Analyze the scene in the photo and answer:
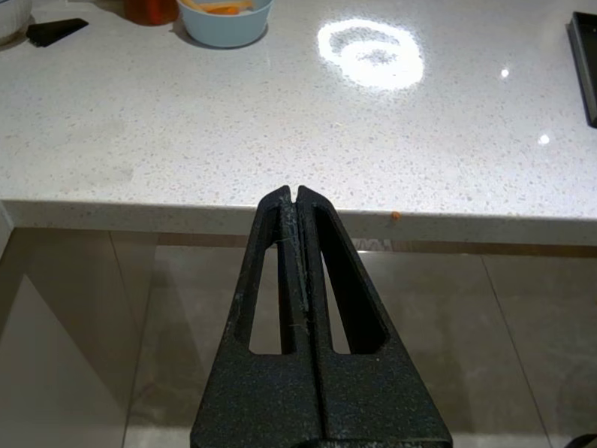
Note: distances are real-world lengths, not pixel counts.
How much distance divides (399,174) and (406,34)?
27.7cm

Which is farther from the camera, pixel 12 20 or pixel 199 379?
pixel 199 379

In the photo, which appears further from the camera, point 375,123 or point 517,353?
point 517,353

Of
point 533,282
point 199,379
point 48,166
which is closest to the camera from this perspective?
point 48,166

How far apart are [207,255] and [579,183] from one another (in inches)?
44.63

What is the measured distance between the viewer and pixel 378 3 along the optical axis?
2.315ft

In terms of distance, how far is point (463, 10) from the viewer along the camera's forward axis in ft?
2.338

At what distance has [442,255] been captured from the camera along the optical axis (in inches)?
61.66

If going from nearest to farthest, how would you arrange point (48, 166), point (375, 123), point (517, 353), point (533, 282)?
point (48, 166) → point (375, 123) → point (517, 353) → point (533, 282)

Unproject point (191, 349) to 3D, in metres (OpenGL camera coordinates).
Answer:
(-0.283, -0.332, -1.262)

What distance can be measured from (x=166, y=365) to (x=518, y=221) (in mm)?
1013

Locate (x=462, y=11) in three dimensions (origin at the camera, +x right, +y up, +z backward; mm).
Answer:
(227, 298, -712)

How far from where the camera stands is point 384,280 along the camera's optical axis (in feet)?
4.840

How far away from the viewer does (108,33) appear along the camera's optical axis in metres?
0.586

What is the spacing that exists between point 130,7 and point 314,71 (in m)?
0.248

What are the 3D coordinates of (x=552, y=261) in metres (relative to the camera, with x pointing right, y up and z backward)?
(0.784, -0.120, -1.596)

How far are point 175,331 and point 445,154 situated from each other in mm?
1000

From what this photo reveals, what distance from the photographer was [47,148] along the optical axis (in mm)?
433

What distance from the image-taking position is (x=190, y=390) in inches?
46.85

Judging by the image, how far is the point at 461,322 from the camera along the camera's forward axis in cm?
141.7

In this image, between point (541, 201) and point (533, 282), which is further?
point (533, 282)

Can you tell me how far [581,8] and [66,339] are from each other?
865mm

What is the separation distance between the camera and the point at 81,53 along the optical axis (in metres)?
0.548
